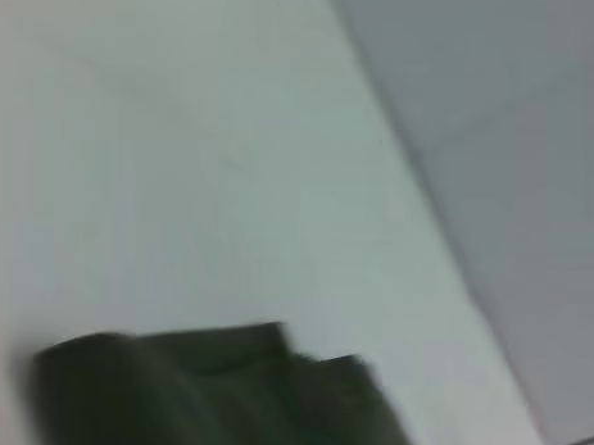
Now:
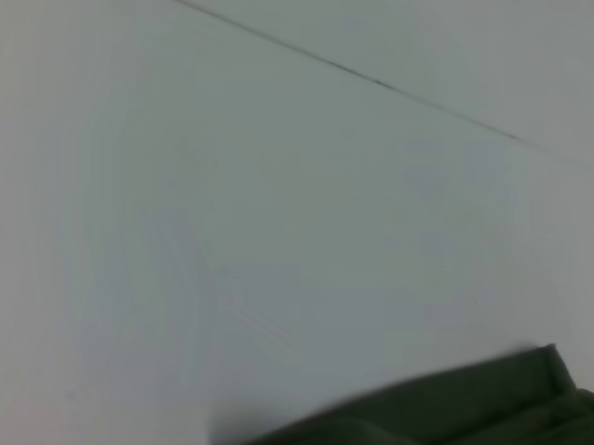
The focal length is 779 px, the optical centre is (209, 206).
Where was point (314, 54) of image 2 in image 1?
[110, 67]
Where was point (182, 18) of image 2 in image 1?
[1, 13]
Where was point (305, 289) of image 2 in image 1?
[93, 246]
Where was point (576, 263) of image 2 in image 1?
[303, 268]
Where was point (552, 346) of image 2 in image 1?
[278, 323]
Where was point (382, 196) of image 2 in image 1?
[158, 189]
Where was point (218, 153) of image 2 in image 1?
[27, 127]
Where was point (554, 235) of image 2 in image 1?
[288, 244]
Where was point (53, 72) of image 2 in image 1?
out of view
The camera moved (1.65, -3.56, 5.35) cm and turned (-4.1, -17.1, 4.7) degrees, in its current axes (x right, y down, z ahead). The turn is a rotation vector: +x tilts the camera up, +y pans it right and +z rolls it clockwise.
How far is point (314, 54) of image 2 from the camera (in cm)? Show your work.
Same point in image 1: (110, 67)
Lens distortion: small
Without the rotation = (110, 67) rotated by (4.1, 17.1, -4.7) degrees = (331, 7)
Shift in y = 7 - 54 = -47 px
Pixels from centre = 7 - 206 = -199 px
Depth = (focal length * move down - pixels from centre * move ahead) / shift = (779 * (-3.56) - (-199) * 5.35) / (-47) = (-2773.24 - (-1064.65)) / (-47) = -1708.59 / (-47) = 36.4 cm
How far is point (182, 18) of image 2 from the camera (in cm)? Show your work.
Same point in image 1: (1, 13)
Lens distortion: small
Without the rotation = (1, 13) rotated by (4.1, 17.1, -4.7) degrees = (219, -31)
Shift in y = -31 - 18 = -49 px
Pixels from centre = -31 - 206 = -237 px
Depth = (focal length * move down - pixels from centre * move ahead) / shift = (779 * (-3.56) - (-237) * 5.35) / (-49) = (-2773.24 - (-1267.95)) / (-49) = -1505.29 / (-49) = 30.7 cm
